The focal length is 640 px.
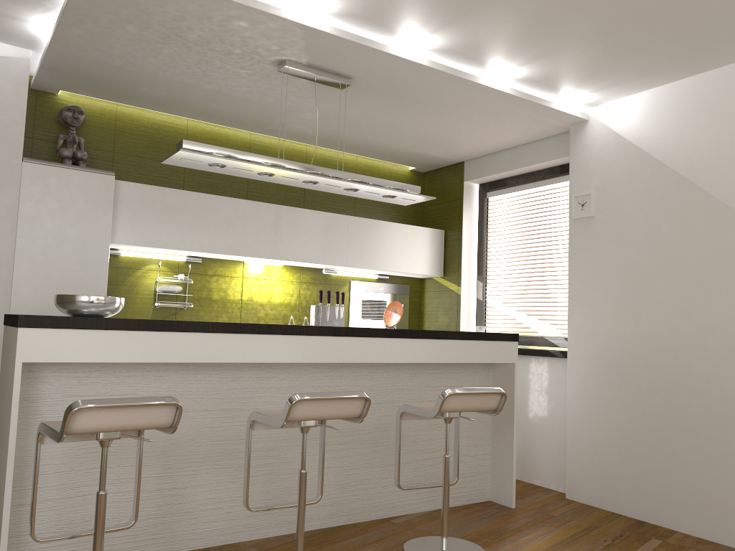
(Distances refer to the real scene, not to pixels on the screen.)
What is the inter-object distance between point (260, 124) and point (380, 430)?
252cm

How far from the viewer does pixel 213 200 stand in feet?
15.2

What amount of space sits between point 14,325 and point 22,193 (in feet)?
4.80

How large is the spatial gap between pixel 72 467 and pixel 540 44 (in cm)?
323

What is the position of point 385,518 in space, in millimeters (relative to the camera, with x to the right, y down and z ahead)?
(110, 1457, 3816)

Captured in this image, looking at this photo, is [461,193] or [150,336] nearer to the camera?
[150,336]

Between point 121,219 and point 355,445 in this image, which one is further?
point 121,219

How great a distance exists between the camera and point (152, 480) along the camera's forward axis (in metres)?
3.07

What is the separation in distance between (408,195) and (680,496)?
8.00 ft

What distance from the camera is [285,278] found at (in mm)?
5315

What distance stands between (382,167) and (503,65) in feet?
7.21

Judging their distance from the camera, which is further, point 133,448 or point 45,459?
point 133,448

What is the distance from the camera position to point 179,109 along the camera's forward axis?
15.2ft

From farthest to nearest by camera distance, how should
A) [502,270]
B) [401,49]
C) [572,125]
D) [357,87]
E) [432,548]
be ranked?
[502,270] → [572,125] → [357,87] → [401,49] → [432,548]

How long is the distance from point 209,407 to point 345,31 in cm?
210

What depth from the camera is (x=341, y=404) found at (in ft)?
8.99

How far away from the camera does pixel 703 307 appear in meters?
3.75

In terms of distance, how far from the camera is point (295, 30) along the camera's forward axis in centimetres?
332

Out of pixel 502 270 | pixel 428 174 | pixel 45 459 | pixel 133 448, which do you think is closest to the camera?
pixel 45 459

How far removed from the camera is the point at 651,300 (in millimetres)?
4029

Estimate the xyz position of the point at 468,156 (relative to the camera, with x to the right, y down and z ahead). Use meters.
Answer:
(0.89, -1.04, 5.59)

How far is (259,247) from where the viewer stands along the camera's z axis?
484 cm

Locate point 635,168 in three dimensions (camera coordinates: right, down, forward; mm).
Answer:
(1765, -702, 4192)
